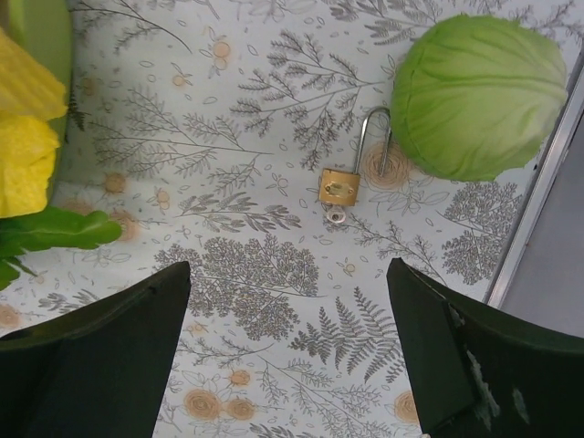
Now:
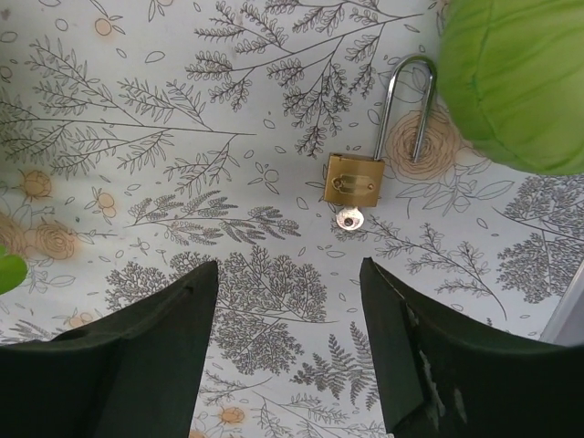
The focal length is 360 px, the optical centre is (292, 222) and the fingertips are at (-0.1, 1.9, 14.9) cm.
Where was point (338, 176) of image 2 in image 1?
[329, 184]
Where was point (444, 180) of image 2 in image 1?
[402, 190]
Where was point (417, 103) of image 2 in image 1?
[382, 137]
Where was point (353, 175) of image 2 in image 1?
[339, 183]
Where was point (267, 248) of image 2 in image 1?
[277, 236]
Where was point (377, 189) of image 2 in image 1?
[355, 194]
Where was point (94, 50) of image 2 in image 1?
[170, 94]
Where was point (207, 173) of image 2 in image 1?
[238, 180]
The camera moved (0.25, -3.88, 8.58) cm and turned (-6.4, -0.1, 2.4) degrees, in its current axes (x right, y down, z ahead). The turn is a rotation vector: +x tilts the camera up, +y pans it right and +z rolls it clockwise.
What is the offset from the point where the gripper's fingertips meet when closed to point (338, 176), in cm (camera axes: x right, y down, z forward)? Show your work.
Same point in image 1: (329, 184)
Lens distortion: small
Without the rotation = (329, 184) rotated by (6.4, 0.1, -2.4) degrees = (328, 141)
Shift in y = 141 − 176 = -35 px
Pixels from centre = 141 − 222 = -81 px
Depth = (focal length × move down − pixels from centre × move ahead) ÷ shift = (360 × (-3.88) − (-81) × 8.58) ÷ (-35) = (-1396.8 − (-694.98)) ÷ (-35) = -701.82 ÷ (-35) = 20.1 cm
Right of the camera = (x − centre x) × depth ÷ focal length = (338 − 292) × 20.1 ÷ 360 = 2.6 cm
Down from the camera = (y − centre y) × depth ÷ focal length = (176 − 222) × 20.1 ÷ 360 = -2.6 cm
From the fingertips = (right, down, depth) − fingertips = (2.6, -2.6, 20.1) − (-0.1, 1.9, 14.9) = (2.7, -4.5, 5.2) cm
Between the fingers? no
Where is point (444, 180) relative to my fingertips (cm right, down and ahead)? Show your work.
Same point in image 1: (402, 190)
Lens distortion: small
Without the rotation = (402, 190) rotated by (6.4, 0.1, -2.4) degrees = (402, 144)
Shift in x = 402 − 444 = -42 px
Pixels from centre = 402 − 292 = 110 px
Depth = (focal length × move right − pixels from centre × move ahead) ÷ shift = (360 × 0.25 − 110 × 8.58) ÷ (-42) = (90 − 943.8) ÷ (-42) = -853.8 ÷ (-42) = 20.3 cm
Right of the camera = (x − centre x) × depth ÷ focal length = (444 − 292) × 20.3 ÷ 360 = 8.6 cm
Down from the camera = (y − centre y) × depth ÷ focal length = (180 − 222) × 20.3 ÷ 360 = -2.4 cm
From the fingertips = (right, down, depth) − fingertips = (8.6, -2.4, 20.3) − (-0.1, 1.9, 14.9) = (8.7, -4.3, 5.4) cm
Between the fingers? no
